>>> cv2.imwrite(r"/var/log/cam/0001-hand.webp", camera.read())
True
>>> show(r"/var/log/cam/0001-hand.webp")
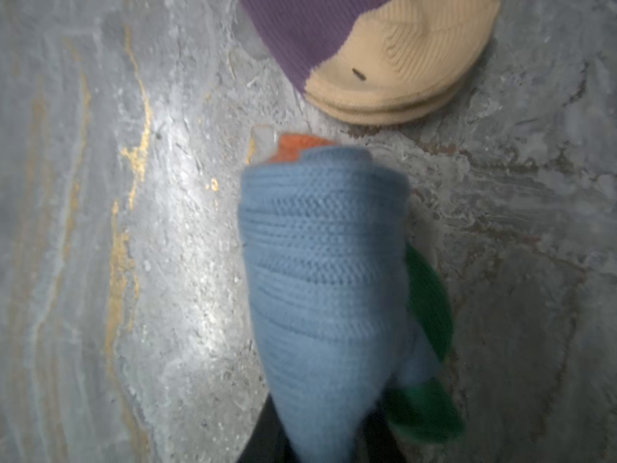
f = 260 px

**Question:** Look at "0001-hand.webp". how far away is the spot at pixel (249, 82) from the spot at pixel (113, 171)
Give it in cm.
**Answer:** About 6.4 cm

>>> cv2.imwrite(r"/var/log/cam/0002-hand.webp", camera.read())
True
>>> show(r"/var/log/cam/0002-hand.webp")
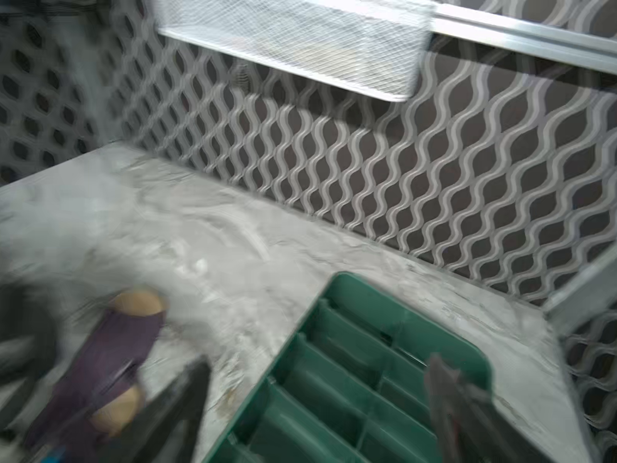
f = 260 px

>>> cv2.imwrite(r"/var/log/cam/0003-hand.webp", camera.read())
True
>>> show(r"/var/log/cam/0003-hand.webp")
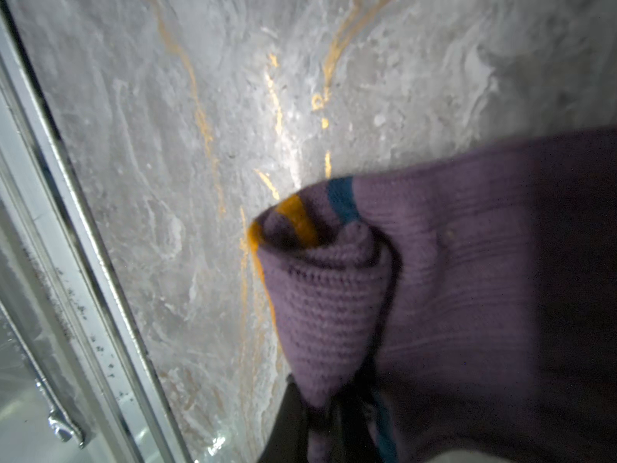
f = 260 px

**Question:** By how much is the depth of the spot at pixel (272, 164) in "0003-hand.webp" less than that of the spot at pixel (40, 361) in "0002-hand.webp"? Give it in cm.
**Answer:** 11.7 cm

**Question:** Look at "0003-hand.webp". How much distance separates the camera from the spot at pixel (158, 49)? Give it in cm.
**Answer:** About 9.2 cm

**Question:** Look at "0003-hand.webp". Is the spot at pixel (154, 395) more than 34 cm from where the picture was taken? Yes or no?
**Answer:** No

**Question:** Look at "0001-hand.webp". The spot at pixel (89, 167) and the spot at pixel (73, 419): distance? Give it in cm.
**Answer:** About 9.8 cm

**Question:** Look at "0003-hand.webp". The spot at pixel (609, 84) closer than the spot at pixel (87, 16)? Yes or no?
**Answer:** Yes

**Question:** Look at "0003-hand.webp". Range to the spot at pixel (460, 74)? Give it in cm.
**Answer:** About 6.6 cm

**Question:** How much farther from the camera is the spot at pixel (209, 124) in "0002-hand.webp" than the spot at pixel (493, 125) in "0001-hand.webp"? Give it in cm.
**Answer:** 53.2 cm

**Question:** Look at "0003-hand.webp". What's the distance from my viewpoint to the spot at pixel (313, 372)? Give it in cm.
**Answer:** About 6.8 cm

